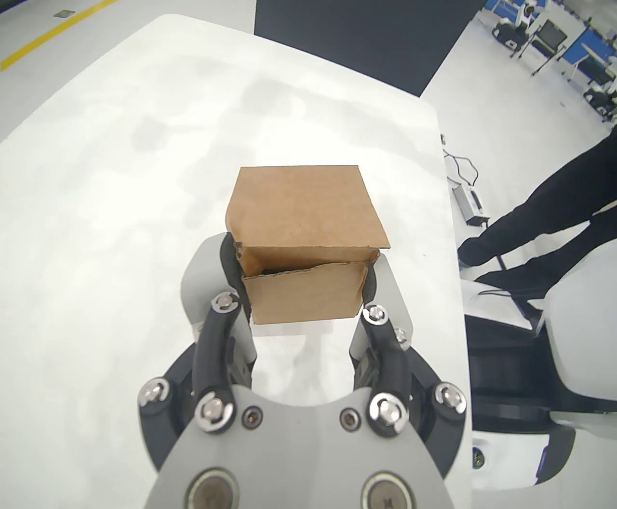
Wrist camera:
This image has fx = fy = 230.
Question: How much farther from the camera is pixel [116, 395] than the carton at [304, 222] (centimetres)? A rough figure will do.
Answer: About 6 centimeters.

Question: How far does pixel [502, 351] lie from the point of view of this shot (centimetres)? A rough figure will do.
Answer: About 60 centimeters.

Question: Which sits in front relative to the camera, pixel [324, 98] or pixel [443, 56]?
Answer: Pixel [324, 98].

Question: Pixel [451, 134] and pixel [138, 169]: which one is nearer to the camera?
Answer: Pixel [138, 169].

Question: Need depth of pixel [485, 256] from the camera. Answer in centimetres. A rough figure will do.
Answer: About 107 centimeters.

Question: Measure how far the carton at [304, 222] and pixel [451, 134] are from each other. Answer in centimetres. A rough figure will do.
Answer: About 235 centimeters.

Question: what's the real distance pixel [324, 98] to pixel [116, 395]
Answer in centimetres. A rough figure will do.
Answer: About 49 centimeters.

